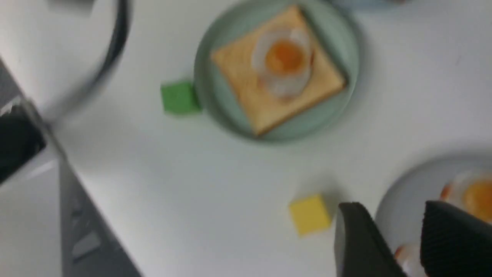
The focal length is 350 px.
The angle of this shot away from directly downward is 16 deg.
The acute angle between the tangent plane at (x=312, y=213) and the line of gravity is 89 deg.
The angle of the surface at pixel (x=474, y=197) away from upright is 69 deg.
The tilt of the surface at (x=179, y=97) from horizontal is 1 deg.
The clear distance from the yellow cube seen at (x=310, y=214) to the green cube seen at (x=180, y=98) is 14.9 centimeters.
